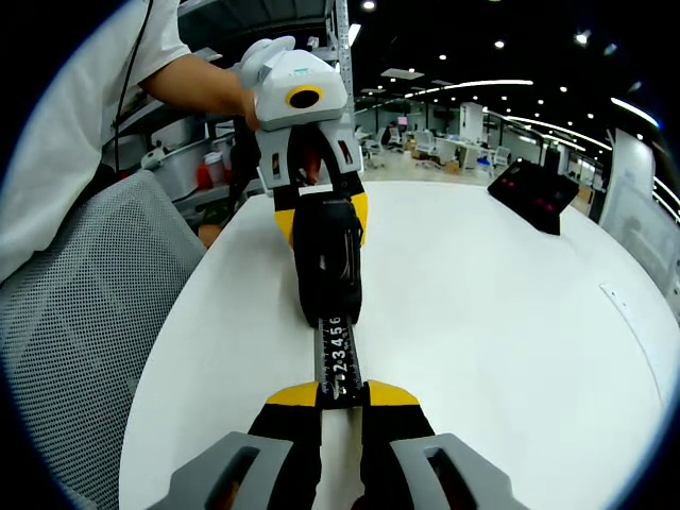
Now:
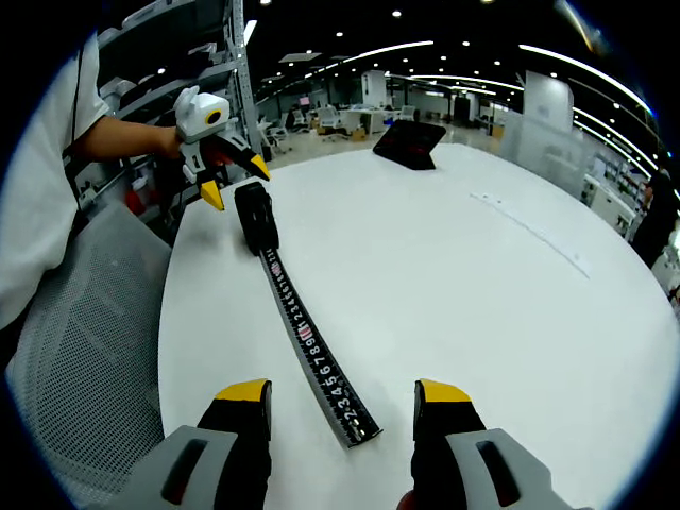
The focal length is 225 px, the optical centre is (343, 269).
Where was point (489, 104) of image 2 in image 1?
[577, 160]
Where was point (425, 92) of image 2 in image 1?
[519, 137]
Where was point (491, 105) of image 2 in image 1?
[579, 162]
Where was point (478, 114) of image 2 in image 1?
[566, 169]
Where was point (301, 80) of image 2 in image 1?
[401, 98]
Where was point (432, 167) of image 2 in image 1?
[557, 232]
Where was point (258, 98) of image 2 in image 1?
[357, 107]
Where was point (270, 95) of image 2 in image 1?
[369, 107]
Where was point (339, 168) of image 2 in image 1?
[450, 202]
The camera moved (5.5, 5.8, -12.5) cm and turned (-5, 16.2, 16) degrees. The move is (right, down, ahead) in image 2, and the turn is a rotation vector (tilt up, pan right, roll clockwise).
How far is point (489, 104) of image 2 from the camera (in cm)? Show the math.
Same point in image 1: (577, 160)
Lens distortion: too large to triangulate
Depth: about 355.0 cm
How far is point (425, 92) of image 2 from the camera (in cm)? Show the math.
Same point in image 1: (519, 137)
Lens distortion: too large to triangulate
Depth: about 414.3 cm
